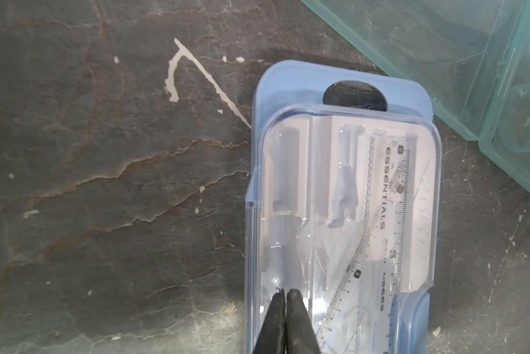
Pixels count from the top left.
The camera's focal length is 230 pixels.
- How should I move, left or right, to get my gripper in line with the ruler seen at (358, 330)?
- Right.
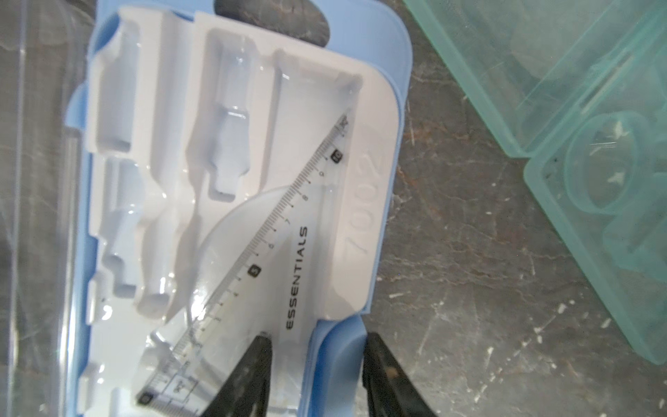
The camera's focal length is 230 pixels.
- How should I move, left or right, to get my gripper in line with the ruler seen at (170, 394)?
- Left.
